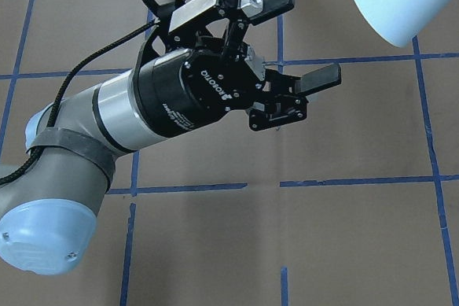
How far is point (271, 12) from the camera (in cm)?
43.0
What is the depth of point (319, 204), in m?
0.866
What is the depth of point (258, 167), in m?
0.901
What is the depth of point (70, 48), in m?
1.029
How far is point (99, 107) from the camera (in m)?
0.529
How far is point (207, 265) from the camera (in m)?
0.835
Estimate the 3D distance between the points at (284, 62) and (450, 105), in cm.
29.8
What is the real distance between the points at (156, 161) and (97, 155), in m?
0.386
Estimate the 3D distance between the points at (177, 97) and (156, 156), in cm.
44.3
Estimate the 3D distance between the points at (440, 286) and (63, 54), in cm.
77.4
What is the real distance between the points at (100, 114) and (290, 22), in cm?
59.0
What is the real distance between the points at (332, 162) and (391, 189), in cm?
10.4
